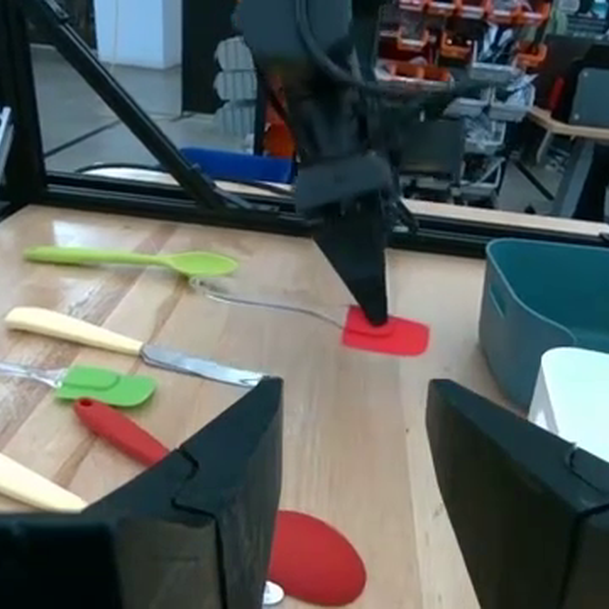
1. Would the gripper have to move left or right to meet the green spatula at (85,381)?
left
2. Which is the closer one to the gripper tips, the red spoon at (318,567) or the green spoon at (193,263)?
the red spoon
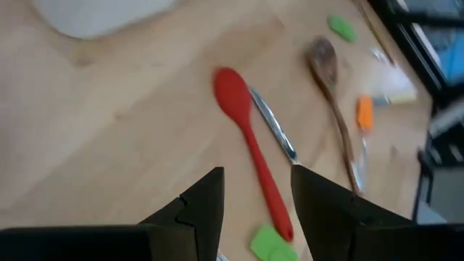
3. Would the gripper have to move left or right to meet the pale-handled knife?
right
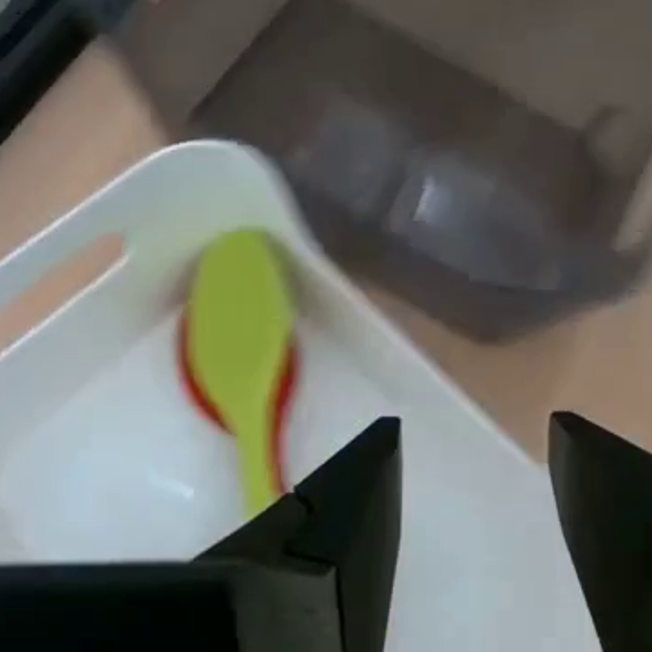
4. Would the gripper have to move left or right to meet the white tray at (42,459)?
left
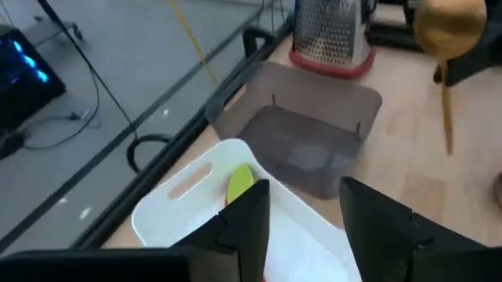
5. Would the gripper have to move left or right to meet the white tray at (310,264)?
right
